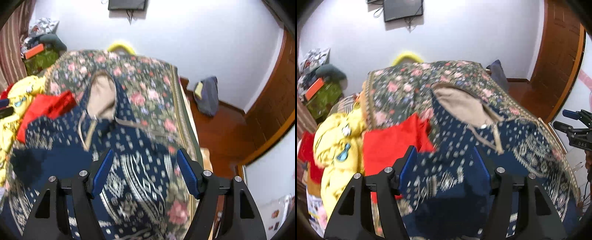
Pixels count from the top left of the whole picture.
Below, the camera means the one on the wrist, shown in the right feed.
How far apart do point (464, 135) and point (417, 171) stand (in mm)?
153

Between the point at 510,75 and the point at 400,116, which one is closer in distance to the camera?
the point at 400,116

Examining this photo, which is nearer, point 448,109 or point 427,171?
point 427,171

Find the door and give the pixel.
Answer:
(555, 70)

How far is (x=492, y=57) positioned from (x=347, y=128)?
1.687m

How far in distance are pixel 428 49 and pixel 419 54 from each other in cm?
11.5

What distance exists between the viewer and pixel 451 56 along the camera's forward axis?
1219 millimetres

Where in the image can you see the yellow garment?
(337, 140)

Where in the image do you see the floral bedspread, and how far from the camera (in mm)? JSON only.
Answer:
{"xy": [400, 86], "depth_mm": 456}

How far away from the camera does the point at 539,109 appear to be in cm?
126.0

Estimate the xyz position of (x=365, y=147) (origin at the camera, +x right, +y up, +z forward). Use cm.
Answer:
(-25.5, -9.3, 28.7)

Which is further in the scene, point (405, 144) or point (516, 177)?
point (405, 144)

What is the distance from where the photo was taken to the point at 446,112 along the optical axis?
0.377 meters

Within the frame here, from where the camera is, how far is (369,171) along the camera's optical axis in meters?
0.243

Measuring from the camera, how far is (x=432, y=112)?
0.424 meters

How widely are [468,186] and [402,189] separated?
19.9 centimetres

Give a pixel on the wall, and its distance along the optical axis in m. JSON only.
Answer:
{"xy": [463, 37], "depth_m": 1.053}

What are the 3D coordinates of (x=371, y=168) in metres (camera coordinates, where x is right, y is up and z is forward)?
(-0.210, -0.141, 0.251)

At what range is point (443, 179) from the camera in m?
0.232

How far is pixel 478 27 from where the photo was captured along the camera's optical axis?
3.190 ft

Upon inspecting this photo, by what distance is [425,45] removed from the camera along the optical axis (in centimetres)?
104.9

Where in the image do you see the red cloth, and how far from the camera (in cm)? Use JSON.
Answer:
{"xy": [392, 140], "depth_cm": 33.0}
